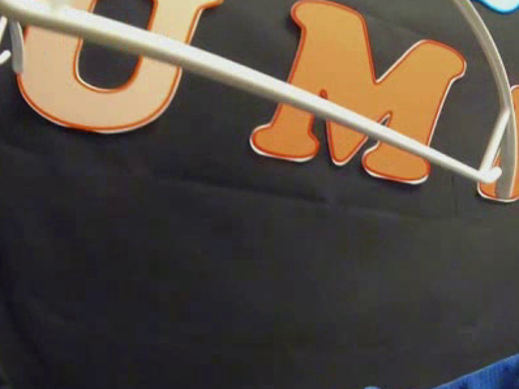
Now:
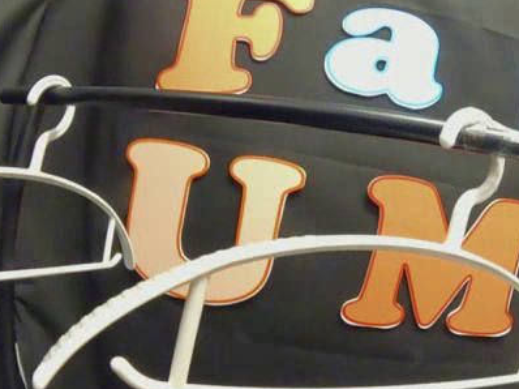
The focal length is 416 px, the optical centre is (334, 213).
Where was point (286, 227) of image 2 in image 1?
[197, 42]
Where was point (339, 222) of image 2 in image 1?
[256, 41]
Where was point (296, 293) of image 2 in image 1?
[201, 121]
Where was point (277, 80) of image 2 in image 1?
out of view
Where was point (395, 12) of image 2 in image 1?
out of view
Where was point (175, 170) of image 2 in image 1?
out of view
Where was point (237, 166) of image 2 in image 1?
out of view
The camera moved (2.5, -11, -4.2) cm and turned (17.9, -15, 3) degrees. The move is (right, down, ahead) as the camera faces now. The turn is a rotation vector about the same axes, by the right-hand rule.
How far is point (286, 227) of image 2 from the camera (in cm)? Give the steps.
Same point in image 1: (197, 42)
Lens distortion: too large to triangulate
Depth by eye ≈ 69.7 cm
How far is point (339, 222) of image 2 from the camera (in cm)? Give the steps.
Same point in image 1: (256, 41)
Lens distortion: too large to triangulate
Depth by eye ≈ 70.8 cm
